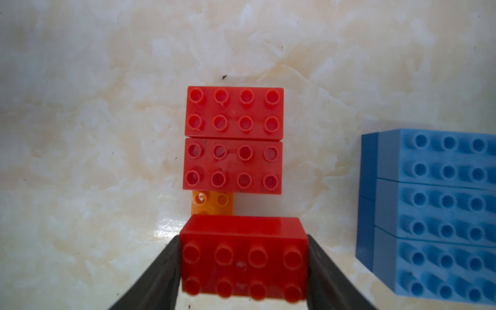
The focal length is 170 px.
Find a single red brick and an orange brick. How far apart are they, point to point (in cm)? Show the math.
Single red brick: pixel (242, 265), depth ≈ 8.1 cm
Orange brick: pixel (211, 204), depth ≈ 12.6 cm
Gap in the image plane ≈ 2.6 cm
Depth gap = 12.6 - 8.1 = 4.5 cm
Distance = sqrt(gap in the image plane^2 + depth gap^2) = sqrt(2.6^2 + 4.5^2) = 5.2 cm
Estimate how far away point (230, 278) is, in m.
0.081
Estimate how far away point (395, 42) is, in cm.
15.1
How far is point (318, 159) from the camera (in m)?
0.149
